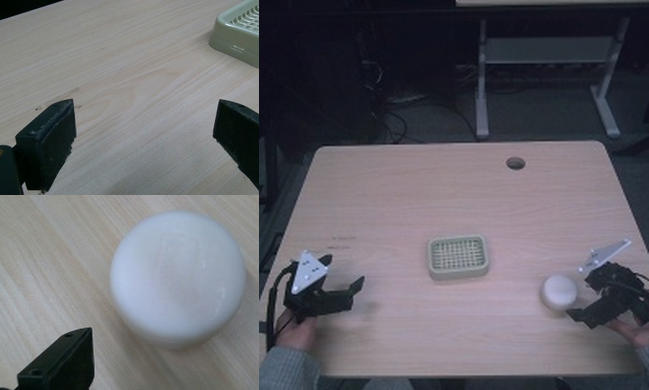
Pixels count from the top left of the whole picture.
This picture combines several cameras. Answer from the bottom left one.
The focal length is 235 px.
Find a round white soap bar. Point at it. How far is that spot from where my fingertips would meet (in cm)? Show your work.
Where the fingertips would meet: at (177, 336), depth ≈ 11.2 cm
Round white soap bar: at (179, 288), depth ≈ 10.2 cm
Forward = object depth − fingertip depth = 10.2 − 11.2 = -1.0 cm
Right of the fingertips ≈ 0.0 cm
Down from the fingertips ≈ -2.2 cm
Total distance = √(forward² + right² + down²) = √((-1.0)² + 0.0² + (-2.2)²) = 2.4 cm
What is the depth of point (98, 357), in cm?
13.6
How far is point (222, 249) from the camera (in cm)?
10.5
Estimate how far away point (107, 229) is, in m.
0.149
